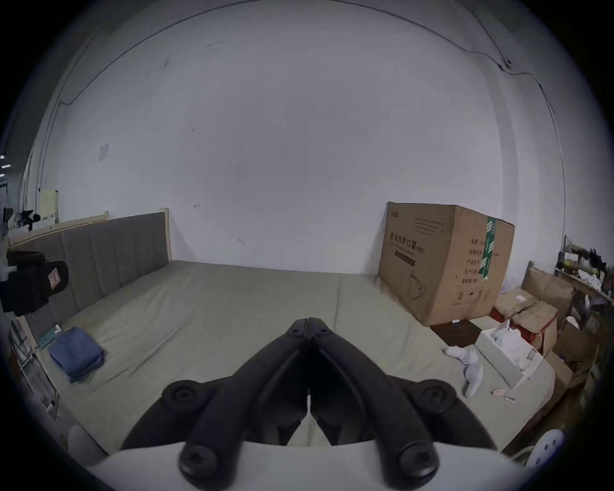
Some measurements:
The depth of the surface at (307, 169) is 102 cm.
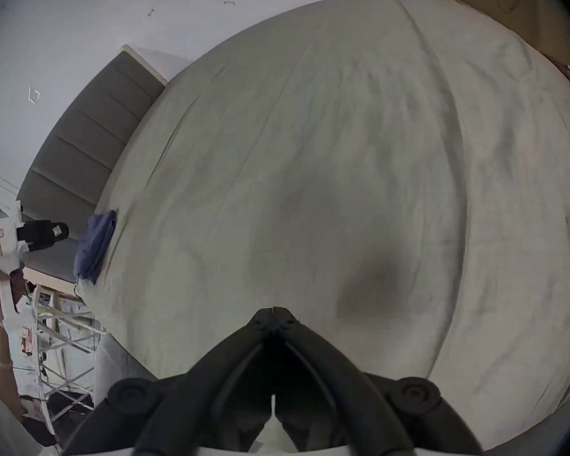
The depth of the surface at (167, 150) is 36 cm.
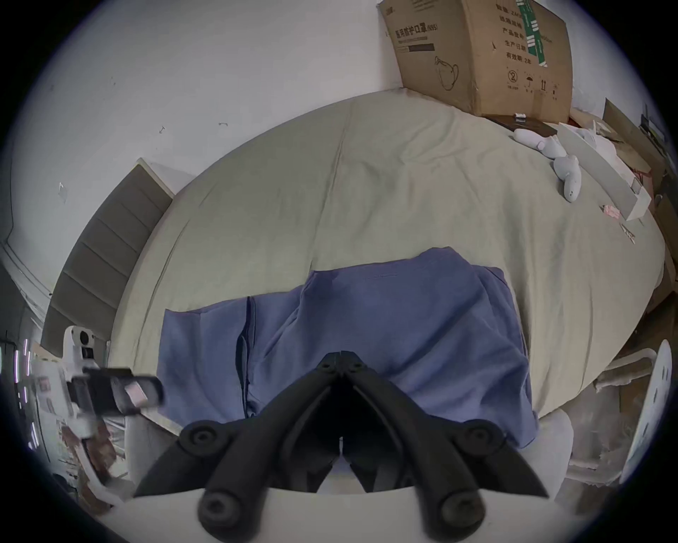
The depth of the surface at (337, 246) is 24 cm.
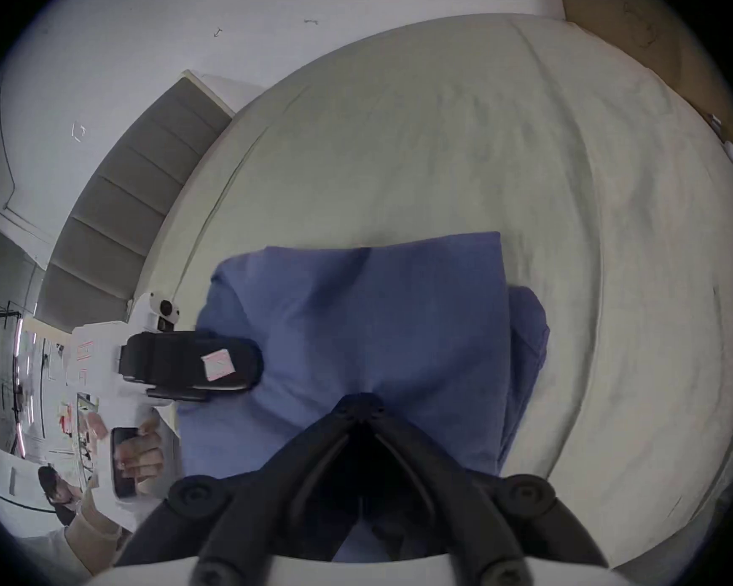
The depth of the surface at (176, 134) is 61 cm.
